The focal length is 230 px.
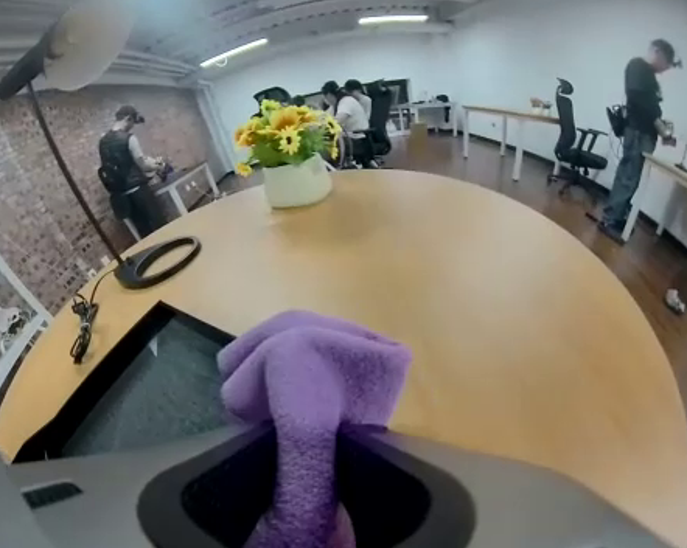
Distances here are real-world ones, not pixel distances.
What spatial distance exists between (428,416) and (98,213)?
9.990 feet

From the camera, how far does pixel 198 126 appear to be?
3.751 metres

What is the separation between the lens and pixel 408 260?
0.806 feet

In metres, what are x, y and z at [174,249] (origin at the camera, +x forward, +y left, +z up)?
(0.385, 0.322, 0.057)

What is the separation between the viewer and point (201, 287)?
0.264 metres

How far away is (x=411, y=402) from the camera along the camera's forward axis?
13.1 cm

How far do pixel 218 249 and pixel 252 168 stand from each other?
0.161 m

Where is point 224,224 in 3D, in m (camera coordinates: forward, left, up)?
(0.424, 0.230, 0.104)

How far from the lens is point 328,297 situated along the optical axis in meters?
0.217

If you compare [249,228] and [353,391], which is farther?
[249,228]

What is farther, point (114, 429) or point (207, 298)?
point (207, 298)

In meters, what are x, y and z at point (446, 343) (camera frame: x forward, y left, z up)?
(0.162, -0.076, -0.049)

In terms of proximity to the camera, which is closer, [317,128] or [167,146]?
[317,128]

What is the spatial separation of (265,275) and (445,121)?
18.889ft

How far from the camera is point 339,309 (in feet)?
0.665

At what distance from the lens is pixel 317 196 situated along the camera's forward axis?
41.5 centimetres

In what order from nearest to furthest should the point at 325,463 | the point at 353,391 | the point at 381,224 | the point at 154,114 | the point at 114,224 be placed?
1. the point at 325,463
2. the point at 353,391
3. the point at 381,224
4. the point at 114,224
5. the point at 154,114

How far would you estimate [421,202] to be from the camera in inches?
13.83

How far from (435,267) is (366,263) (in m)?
0.071

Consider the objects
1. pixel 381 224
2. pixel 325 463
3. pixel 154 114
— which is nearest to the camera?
pixel 325 463

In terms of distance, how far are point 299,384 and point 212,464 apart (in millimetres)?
47

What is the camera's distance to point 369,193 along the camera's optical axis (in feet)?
1.346

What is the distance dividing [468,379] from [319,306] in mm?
133
